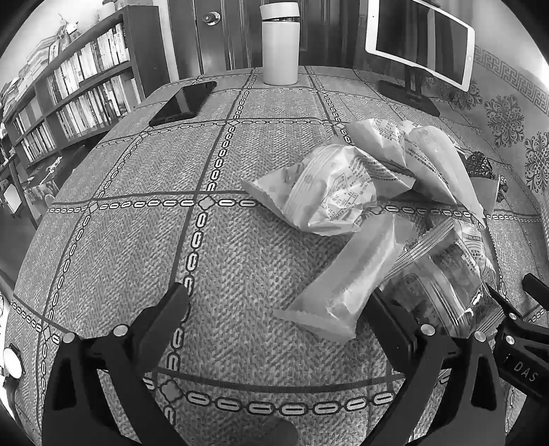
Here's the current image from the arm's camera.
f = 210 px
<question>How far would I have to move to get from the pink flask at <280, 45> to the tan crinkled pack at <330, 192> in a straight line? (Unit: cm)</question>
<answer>31.4 cm</answer>
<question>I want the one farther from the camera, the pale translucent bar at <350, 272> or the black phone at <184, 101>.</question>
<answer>the black phone</answer>
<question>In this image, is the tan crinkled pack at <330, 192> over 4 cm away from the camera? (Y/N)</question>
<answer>Y</answer>
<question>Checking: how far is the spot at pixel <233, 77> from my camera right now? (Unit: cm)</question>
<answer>36.6 cm</answer>
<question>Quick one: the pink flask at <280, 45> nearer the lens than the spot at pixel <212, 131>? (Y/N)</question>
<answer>N</answer>
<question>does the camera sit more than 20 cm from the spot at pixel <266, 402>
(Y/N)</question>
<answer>N</answer>
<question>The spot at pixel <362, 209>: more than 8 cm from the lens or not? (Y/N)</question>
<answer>Y</answer>
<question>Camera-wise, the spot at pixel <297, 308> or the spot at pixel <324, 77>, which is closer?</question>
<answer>the spot at pixel <297, 308></answer>
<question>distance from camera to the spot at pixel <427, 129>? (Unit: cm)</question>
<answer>12.8 cm</answer>
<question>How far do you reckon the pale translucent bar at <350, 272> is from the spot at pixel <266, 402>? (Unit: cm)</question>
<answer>7.6 cm</answer>
